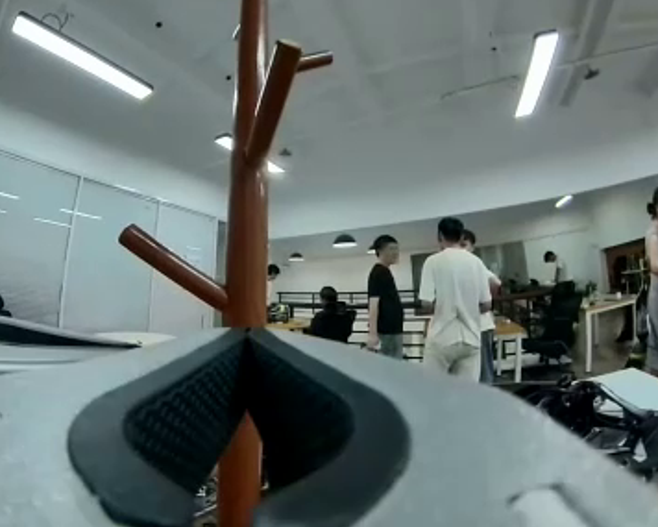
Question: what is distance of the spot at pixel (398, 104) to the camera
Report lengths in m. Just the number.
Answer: 3.5

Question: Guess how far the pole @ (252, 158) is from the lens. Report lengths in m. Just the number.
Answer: 0.2

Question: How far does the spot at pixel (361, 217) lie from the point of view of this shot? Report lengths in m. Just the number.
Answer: 4.6

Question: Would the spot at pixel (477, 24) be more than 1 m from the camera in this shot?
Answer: yes

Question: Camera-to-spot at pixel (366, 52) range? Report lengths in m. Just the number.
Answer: 2.6

